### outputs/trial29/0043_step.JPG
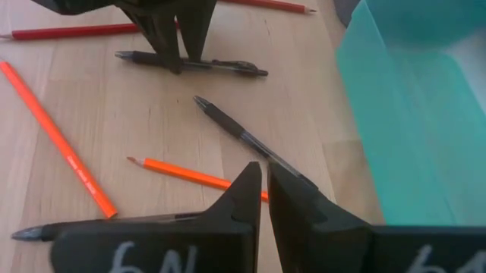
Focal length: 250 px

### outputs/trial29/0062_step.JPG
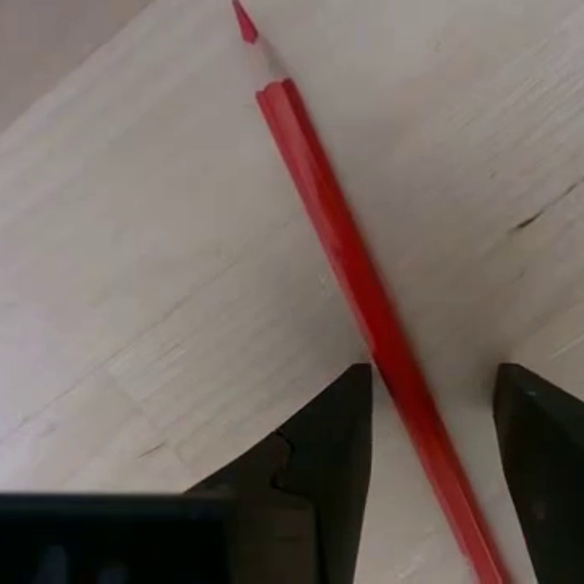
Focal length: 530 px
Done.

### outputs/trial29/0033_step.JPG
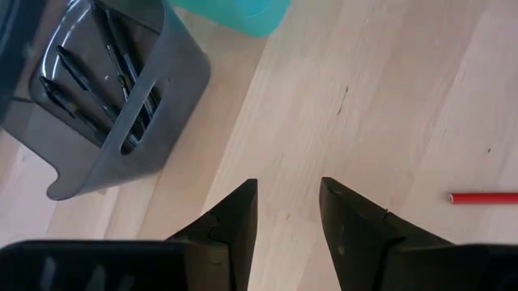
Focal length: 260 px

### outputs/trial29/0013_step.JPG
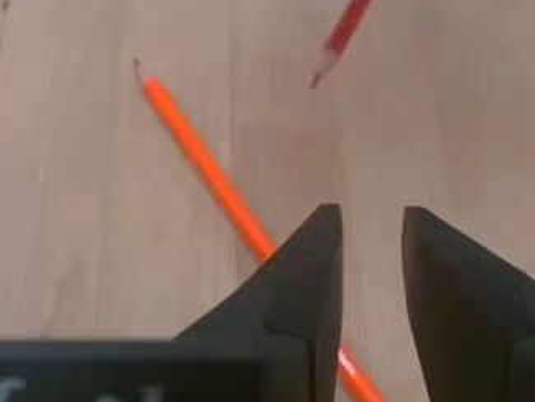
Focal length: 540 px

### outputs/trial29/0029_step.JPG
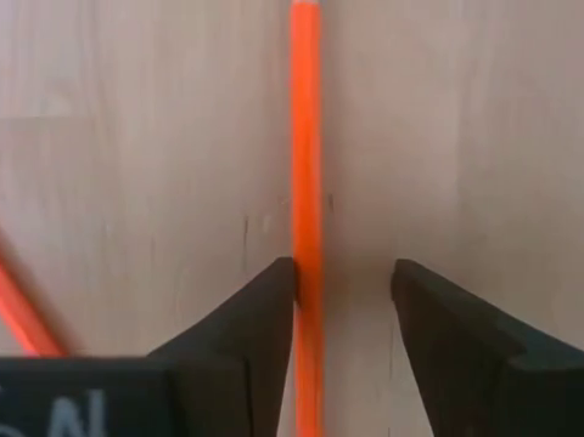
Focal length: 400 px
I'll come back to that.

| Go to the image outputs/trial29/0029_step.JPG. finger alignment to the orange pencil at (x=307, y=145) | 0.012m left / 0.036m up |
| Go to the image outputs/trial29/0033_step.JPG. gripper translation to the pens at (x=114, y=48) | 0.140m left / 0.060m up / 0.149m forward |
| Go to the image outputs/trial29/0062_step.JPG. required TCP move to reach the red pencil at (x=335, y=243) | 0.017m left / 0.033m up / 0.009m back |
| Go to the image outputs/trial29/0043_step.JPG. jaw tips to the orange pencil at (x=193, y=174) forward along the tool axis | 0.078m |
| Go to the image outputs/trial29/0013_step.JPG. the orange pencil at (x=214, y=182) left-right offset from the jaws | 0.055m left |
